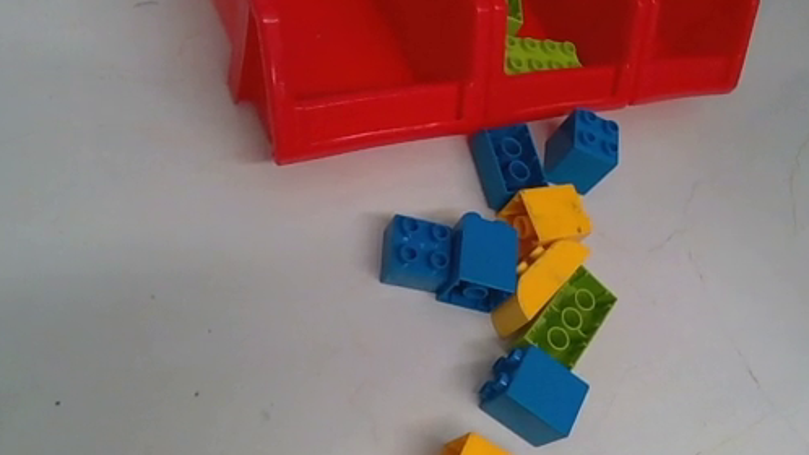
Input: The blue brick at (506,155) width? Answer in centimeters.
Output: Roughly 3.8 centimeters.
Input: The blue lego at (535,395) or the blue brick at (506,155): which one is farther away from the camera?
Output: The farther one is the blue brick.
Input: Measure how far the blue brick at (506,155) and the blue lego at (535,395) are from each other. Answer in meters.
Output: ~0.143 meters
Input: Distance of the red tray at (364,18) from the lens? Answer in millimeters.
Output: Roughly 386 millimeters from the viewpoint.
